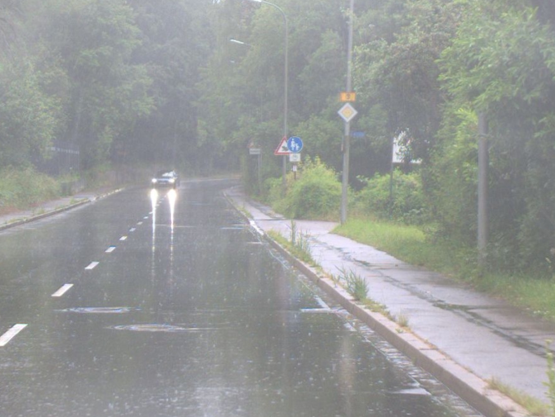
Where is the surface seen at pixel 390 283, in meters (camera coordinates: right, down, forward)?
(1.39, 0.92, 27.06)

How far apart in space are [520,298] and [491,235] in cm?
1012

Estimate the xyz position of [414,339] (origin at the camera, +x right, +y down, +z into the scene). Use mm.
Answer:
(1287, 1211, 20449)

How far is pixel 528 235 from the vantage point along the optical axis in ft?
102

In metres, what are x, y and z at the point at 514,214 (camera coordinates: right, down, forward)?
(3.35, 0.08, 30.97)

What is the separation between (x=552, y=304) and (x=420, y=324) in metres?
3.32

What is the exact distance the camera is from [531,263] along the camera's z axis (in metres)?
30.6

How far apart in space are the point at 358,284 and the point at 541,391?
15.5 metres

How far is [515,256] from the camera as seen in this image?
30.1 metres

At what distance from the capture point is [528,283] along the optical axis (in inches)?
1069

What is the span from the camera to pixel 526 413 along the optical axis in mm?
13687

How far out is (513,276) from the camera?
2827cm

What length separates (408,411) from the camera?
42593 mm

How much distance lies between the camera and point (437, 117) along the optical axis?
43.0 metres

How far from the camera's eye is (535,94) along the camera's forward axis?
2597cm

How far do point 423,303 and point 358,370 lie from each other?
111 ft
